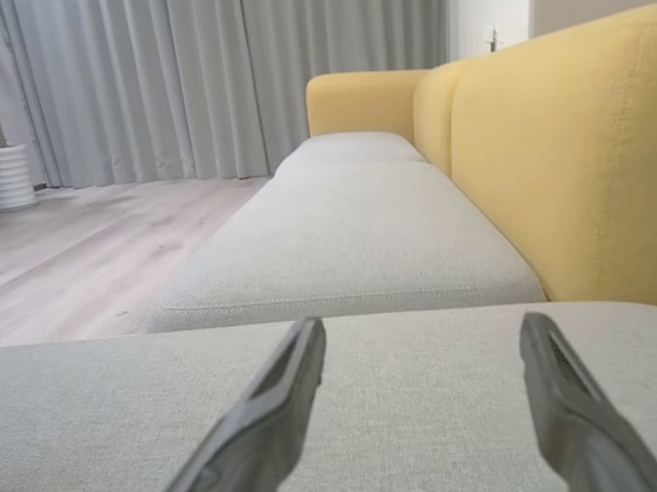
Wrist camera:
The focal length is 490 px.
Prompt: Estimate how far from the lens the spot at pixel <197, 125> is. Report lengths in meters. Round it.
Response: It's roughly 3.87 meters from the lens.

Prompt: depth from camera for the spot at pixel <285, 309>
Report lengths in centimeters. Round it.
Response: I'd estimate 66 centimeters.

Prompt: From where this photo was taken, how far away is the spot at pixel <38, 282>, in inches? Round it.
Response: I'd estimate 76 inches.

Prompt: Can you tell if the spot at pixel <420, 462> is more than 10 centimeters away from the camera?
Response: yes

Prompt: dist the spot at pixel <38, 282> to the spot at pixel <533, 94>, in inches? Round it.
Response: ~72 inches

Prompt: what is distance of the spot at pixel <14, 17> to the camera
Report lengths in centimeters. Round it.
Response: About 371 centimeters from the camera.

